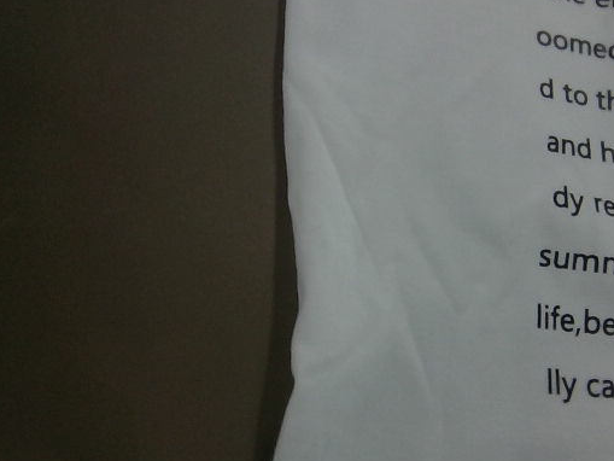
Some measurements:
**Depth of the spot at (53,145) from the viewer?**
Roughly 17.2 cm.

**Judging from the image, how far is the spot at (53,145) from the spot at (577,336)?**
Roughly 18.7 cm.

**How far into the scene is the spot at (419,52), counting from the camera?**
Roughly 20.5 cm.

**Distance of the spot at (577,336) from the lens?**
Roughly 20.0 cm.

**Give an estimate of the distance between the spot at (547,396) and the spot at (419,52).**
Roughly 12.9 cm.

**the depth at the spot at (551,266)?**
Roughly 20.1 cm.

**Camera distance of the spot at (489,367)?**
Roughly 19.1 cm.

